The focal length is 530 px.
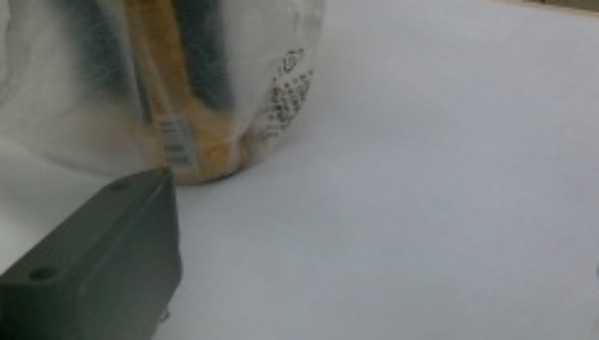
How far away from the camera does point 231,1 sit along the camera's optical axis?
0.238m

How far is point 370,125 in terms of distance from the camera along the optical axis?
316 millimetres

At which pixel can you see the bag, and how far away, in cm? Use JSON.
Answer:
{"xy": [143, 15], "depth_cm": 23.1}

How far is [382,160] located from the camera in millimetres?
287

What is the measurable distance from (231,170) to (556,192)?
0.542ft

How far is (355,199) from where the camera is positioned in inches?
10.35

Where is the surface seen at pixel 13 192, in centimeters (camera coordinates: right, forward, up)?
(-15.4, 29.9, -1.2)

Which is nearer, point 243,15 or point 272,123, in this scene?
point 243,15

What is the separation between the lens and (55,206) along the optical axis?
11.19 inches

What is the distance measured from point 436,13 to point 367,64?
11.4 centimetres

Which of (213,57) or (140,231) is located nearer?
(140,231)

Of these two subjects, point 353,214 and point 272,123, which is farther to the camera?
point 272,123

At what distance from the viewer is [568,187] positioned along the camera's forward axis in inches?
9.91

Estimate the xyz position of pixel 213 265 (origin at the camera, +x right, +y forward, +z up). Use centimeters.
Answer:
(-3.7, 23.7, -4.2)

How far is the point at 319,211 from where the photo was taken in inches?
10.16

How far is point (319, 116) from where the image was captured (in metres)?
0.331

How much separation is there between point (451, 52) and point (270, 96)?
0.173 m

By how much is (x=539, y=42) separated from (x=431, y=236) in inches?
9.07
